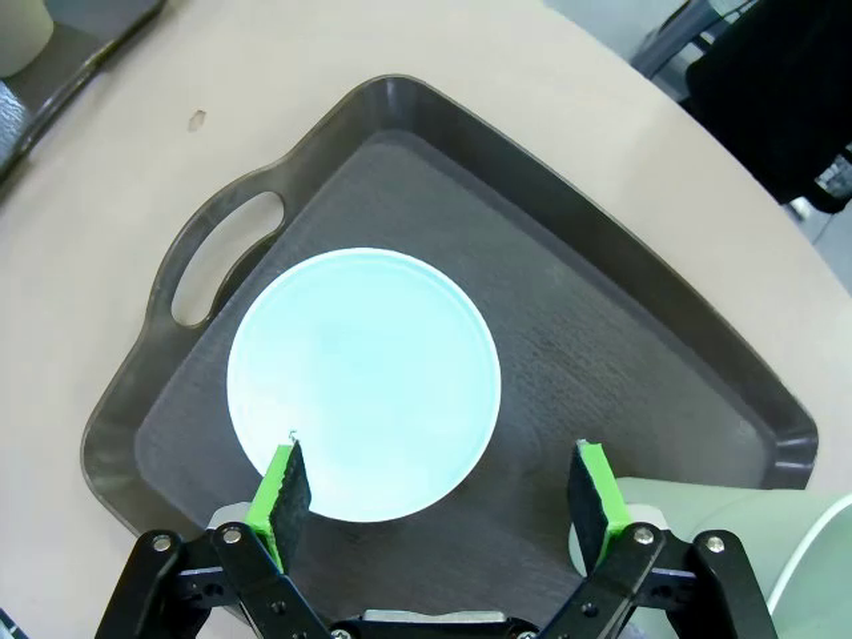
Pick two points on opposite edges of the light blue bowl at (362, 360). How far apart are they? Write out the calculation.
True size ≈ 11.3 cm
Edge pixels: (255, 301), (475, 465)
Apparent size = √((475 - 255)² + (465 - 301)²) = 274 px
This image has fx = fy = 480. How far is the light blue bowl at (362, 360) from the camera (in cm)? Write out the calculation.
Depth = focal length · true size / apparent size = 480 · 11.3 / 274 = 19.8 cm
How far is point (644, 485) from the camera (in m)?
0.223
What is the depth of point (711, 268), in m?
0.292
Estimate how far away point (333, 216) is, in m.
0.257
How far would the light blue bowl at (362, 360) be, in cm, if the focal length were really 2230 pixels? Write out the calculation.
Depth = focal length · true size / apparent size = 2230 · 11.3 / 274 = 92.0 cm
